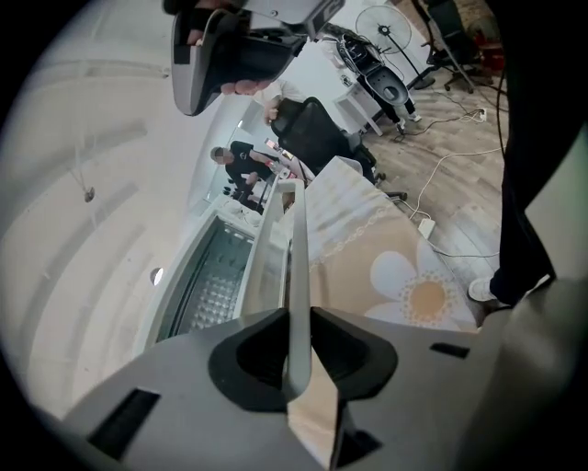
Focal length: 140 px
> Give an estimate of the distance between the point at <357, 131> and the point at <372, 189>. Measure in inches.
97.8 inches.
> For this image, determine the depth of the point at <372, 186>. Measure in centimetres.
26.3 centimetres.
